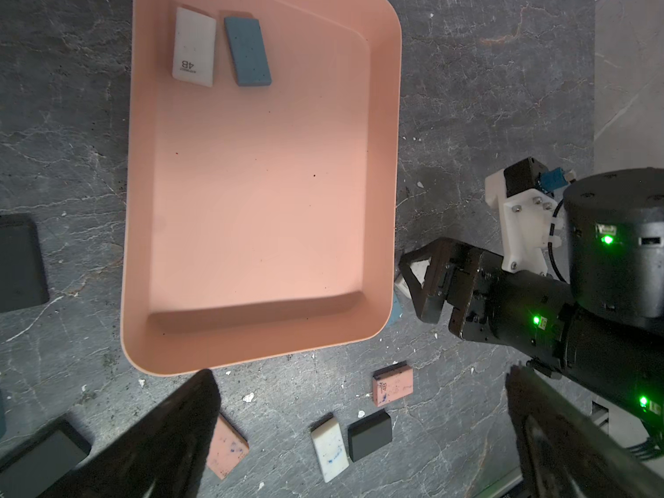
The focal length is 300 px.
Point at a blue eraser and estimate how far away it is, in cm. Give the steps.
Position in the image: (243, 28)
Opposite edges: (231, 54), (264, 47)
Size in the image = sqrt((264 - 231)**2 + (54 - 47)**2) = 34 px
Real size ~ 2.5 cm
Depth = focal length * real size / size in the image = 300 * 2.5 / 34 = 22.1 cm
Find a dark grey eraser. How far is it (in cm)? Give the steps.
Position in the image: (369, 432)
Opposite edges: (348, 446), (390, 422)
Size in the image = sqrt((390 - 348)**2 + (446 - 422)**2) = 48 px
Real size ~ 4.5 cm
Depth = focal length * real size / size in the image = 300 * 4.5 / 48 = 28.1 cm
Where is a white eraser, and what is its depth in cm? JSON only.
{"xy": [195, 27], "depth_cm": 20.6}
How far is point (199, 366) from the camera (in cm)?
18.4
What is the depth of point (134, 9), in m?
0.18
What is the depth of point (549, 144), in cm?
44.2
